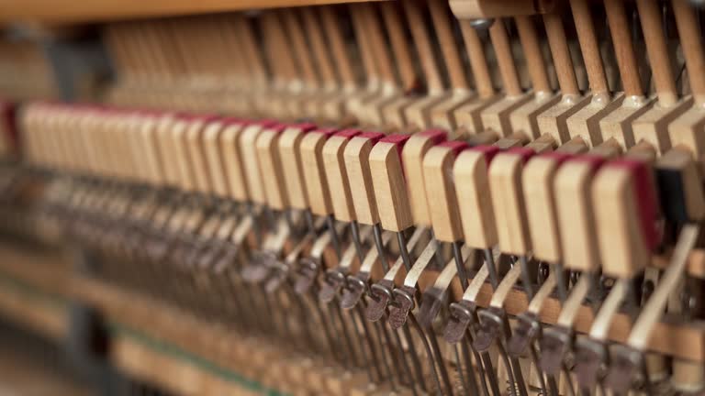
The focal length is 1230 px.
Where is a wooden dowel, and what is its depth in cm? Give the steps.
Position in the image: (561, 54)
Edges: (550, 14), (571, 94)
Span in pixels = sqrt((571 - 550)^2 + (94 - 14)^2) = 83 px
True span: about 2.9 cm
Depth = focal length * true span / span in pixels = 1230 * 2.9 / 83 = 43.0 cm
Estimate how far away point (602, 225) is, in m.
0.361
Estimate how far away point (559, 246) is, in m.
0.378
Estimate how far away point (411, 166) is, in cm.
41.2
